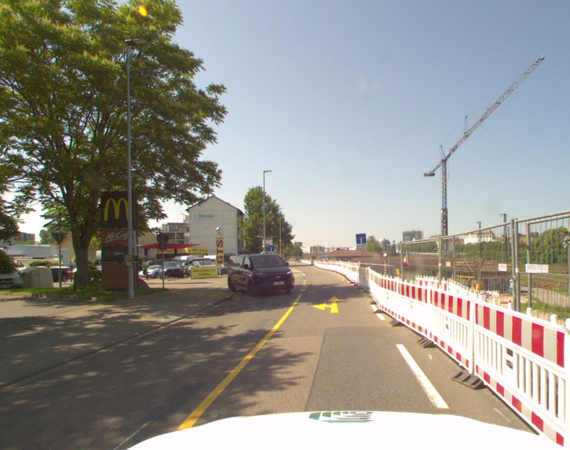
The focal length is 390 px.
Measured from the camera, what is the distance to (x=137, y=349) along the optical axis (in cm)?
769

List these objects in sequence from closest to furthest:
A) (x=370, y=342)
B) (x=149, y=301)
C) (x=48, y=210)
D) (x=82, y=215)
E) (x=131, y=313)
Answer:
(x=370, y=342), (x=131, y=313), (x=149, y=301), (x=82, y=215), (x=48, y=210)

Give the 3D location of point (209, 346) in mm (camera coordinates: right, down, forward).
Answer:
(-1372, 2294, 7515)

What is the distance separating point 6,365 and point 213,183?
51.1 ft

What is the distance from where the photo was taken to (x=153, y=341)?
8.45 metres

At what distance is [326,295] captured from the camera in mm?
16540

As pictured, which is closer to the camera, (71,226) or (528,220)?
(528,220)

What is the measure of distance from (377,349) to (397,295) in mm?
2820

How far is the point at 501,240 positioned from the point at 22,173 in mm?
19818

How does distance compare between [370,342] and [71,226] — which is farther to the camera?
[71,226]

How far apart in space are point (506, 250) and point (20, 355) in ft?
26.3

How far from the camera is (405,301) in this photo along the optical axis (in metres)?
8.19

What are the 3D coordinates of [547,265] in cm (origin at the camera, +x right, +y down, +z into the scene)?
(286, 42, 390)

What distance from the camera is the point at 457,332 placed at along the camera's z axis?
505 centimetres

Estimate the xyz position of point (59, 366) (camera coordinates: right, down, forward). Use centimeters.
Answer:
(-362, 230, 676)

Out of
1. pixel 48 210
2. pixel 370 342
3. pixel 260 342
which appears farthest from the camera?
pixel 48 210

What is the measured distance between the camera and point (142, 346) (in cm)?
800

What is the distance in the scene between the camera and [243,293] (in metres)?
19.9

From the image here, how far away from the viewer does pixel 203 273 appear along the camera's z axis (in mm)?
37001

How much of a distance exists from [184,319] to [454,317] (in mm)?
8489

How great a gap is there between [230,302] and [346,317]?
23.9 feet

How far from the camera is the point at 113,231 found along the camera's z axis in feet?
59.4

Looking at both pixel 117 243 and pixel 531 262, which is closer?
pixel 531 262
